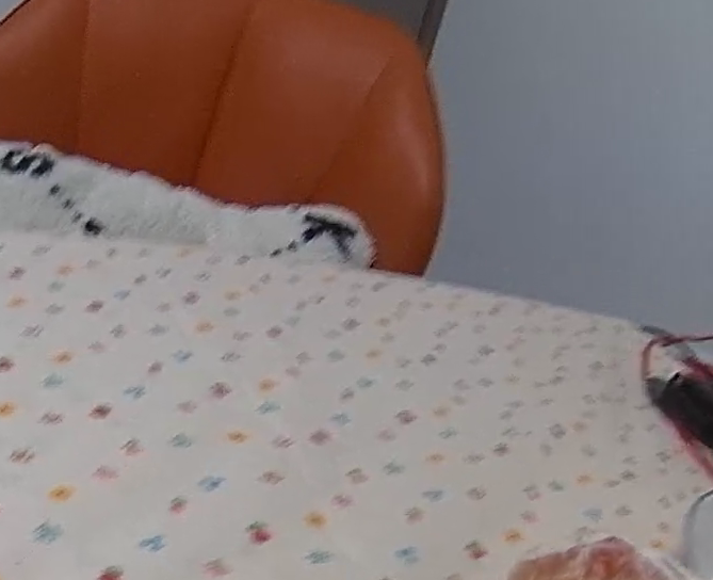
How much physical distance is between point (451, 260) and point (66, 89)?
3.510 feet

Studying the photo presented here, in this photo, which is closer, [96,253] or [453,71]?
[96,253]

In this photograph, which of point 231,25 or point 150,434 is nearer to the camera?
point 150,434

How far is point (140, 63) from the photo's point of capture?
0.744m

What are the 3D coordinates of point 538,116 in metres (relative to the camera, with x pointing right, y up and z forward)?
(0.357, 0.335, 1.477)

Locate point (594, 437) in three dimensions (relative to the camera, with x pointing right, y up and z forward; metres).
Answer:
(0.131, -0.073, 0.413)

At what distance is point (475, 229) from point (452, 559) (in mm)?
1369

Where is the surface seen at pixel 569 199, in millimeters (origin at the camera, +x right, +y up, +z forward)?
(387, 169, 1393)

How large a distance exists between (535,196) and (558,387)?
106.0 cm

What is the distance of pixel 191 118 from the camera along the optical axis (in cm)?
77.4

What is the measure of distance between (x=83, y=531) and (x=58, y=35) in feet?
2.024

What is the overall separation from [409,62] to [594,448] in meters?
0.472

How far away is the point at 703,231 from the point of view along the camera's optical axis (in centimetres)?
112.9

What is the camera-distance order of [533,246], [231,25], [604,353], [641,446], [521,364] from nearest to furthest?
[641,446] → [521,364] → [604,353] → [231,25] → [533,246]

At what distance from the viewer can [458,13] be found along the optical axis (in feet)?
5.639

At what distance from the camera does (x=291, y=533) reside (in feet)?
0.839

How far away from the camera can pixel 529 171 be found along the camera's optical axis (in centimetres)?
149.0

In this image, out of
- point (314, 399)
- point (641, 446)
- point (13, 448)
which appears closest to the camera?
point (13, 448)

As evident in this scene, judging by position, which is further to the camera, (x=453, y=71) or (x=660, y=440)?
(x=453, y=71)

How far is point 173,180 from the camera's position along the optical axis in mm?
777

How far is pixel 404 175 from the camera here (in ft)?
2.370

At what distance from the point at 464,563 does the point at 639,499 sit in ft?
0.459

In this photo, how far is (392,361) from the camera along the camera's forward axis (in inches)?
16.04
